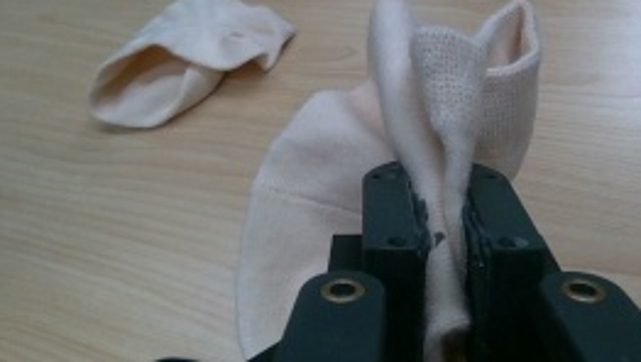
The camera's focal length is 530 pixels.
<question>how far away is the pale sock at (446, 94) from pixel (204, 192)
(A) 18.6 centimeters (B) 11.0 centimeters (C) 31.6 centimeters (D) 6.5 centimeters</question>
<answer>(A)</answer>
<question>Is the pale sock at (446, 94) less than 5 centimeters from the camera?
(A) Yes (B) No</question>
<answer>(B)</answer>
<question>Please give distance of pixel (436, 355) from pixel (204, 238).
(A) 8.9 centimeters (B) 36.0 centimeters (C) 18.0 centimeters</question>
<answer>(C)</answer>
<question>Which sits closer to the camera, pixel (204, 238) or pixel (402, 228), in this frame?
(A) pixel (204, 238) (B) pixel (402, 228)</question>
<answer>(B)</answer>
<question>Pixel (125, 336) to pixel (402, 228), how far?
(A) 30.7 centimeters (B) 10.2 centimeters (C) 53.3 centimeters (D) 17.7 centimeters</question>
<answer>(D)</answer>
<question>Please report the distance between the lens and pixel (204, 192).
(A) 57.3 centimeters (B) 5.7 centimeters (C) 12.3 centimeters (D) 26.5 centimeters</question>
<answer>(D)</answer>
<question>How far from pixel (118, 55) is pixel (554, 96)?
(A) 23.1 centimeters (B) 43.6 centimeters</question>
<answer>(A)</answer>
